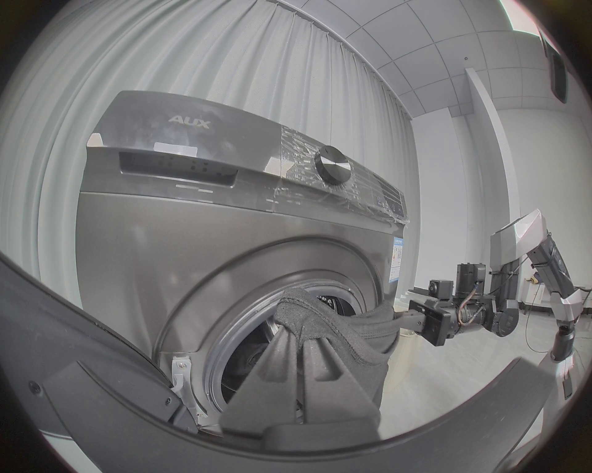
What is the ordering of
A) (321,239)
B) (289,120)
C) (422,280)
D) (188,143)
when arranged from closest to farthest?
(188,143) < (321,239) < (289,120) < (422,280)

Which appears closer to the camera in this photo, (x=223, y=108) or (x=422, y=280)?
(x=223, y=108)

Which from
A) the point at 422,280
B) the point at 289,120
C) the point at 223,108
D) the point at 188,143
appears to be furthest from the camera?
the point at 422,280

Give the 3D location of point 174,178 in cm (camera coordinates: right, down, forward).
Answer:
(-11.8, -5.5, 12.8)

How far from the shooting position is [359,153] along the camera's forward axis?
1166mm

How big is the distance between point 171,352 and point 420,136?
11.577 feet

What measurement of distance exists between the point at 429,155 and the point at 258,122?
10.107 ft

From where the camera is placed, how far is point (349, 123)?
1.107 metres

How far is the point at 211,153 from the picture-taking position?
5.41 inches

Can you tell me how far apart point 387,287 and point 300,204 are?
316 mm

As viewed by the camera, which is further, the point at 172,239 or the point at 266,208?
the point at 266,208

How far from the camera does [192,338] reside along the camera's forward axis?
0.148 metres

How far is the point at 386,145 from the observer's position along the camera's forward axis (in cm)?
147.1

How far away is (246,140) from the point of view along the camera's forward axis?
0.527 ft

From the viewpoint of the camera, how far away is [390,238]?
341 millimetres

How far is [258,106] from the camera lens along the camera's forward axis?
2.329 feet

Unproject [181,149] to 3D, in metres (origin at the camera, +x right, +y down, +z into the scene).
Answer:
(-0.109, -0.082, 0.121)

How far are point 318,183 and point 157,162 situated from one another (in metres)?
0.188

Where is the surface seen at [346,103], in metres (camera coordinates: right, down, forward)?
(0.432, -1.135, 1.099)

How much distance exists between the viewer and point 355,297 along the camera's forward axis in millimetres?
291

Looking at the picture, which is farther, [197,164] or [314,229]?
[314,229]

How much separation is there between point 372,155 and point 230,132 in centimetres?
150.0

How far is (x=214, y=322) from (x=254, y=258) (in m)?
0.092
